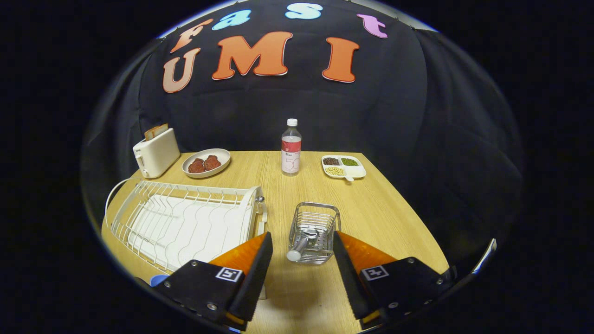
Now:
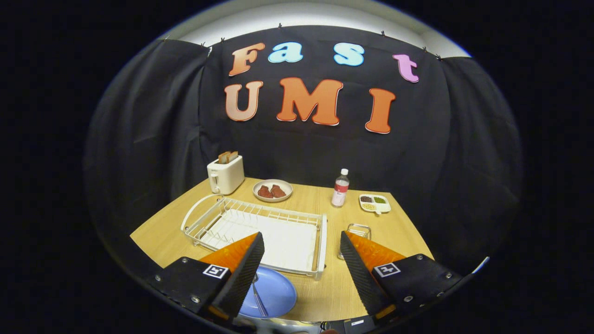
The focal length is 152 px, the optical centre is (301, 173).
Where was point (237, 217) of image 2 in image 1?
[160, 205]
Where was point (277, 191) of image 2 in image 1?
[211, 163]
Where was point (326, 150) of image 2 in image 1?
[274, 105]
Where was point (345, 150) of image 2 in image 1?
[299, 103]
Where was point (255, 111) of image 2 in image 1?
[190, 77]
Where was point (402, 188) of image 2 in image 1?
[376, 146]
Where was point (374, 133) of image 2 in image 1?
[335, 82]
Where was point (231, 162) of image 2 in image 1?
[156, 137]
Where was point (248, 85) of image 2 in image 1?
[185, 55]
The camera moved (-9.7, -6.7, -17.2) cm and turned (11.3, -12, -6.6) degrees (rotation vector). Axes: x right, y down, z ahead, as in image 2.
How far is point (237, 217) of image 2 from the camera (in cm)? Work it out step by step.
Same point in image 1: (160, 205)
Lens distortion: too large to triangulate
Estimated depth ≈ 49.4 cm
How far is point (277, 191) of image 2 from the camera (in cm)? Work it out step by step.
Same point in image 1: (211, 163)
Lens distortion: too large to triangulate
Estimated depth ≈ 69.9 cm
